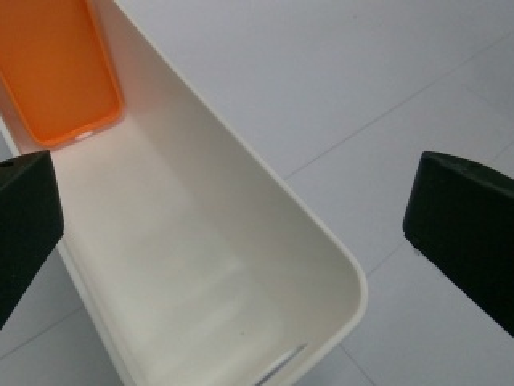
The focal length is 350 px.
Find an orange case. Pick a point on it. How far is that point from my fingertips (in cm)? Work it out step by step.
Where the fingertips would meet: at (225, 178), depth ≈ 10.8 cm
Orange case: at (39, 34), depth ≈ 23.5 cm
Ahead = object depth - fingertip depth = 23.5 - 10.8 = 12.7 cm
Right of the fingertips ≈ -12.1 cm
Down from the fingertips ≈ -10.3 cm
Distance = sqrt(ahead^2 + right^2 + down^2) = sqrt(12.7^2 + (-12.1)^2 + (-10.3)^2) = 20.3 cm
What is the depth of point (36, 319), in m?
0.20
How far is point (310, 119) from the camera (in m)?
0.32
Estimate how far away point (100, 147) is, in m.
0.27
